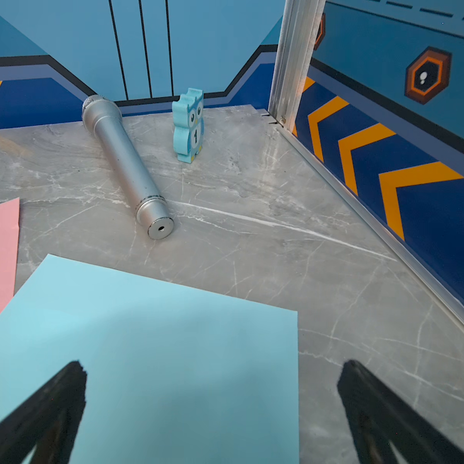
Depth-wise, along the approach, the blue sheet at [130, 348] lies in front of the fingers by 60mm.
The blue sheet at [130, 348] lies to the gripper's left.
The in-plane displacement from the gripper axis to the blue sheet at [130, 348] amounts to 57mm to the left and 60mm down.
